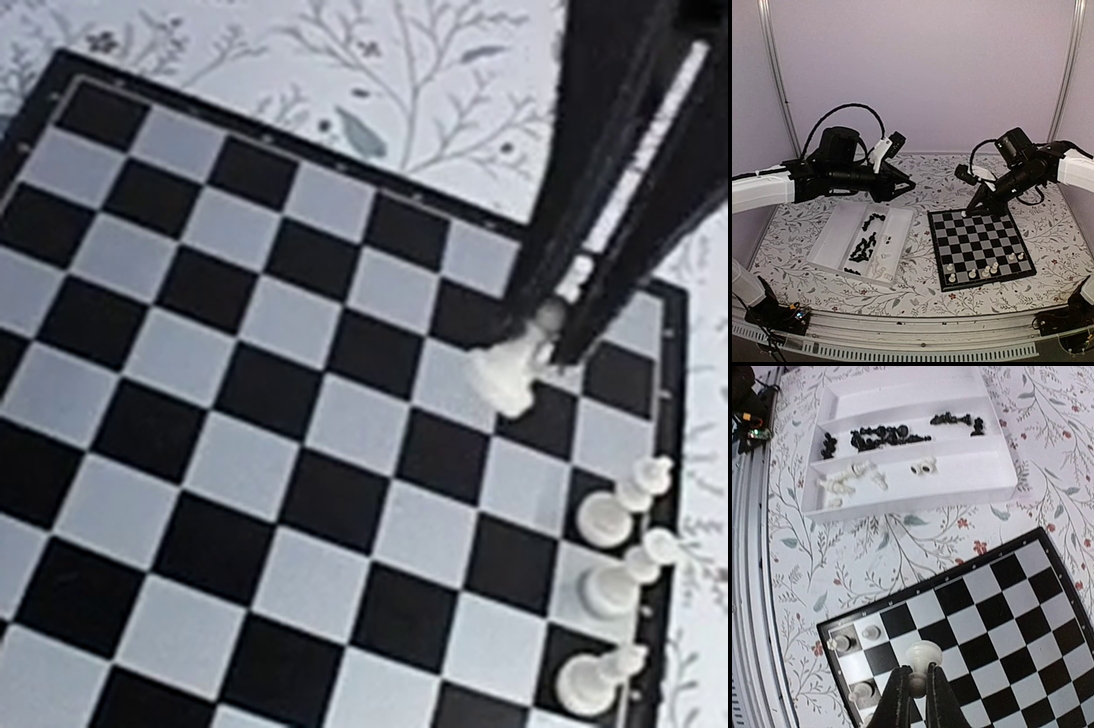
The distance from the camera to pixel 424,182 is 514 mm.
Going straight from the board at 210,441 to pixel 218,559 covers 41 mm.
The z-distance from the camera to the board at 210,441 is 390 mm.
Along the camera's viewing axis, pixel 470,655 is 376 mm out.
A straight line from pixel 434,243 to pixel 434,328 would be 42 mm long.
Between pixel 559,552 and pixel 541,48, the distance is 291 mm.
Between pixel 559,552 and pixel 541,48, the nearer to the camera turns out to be pixel 559,552.
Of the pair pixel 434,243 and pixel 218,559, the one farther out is pixel 434,243.
